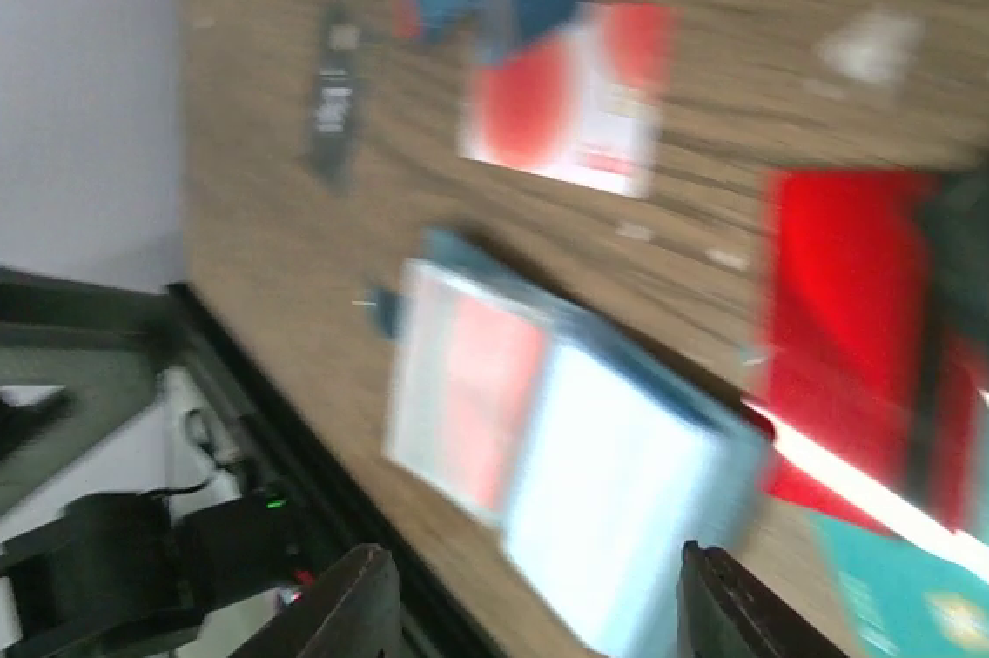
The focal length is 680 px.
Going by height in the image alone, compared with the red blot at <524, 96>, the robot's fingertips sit lower.
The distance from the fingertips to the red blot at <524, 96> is 18.3 cm.
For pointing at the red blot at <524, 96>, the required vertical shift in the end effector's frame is up.
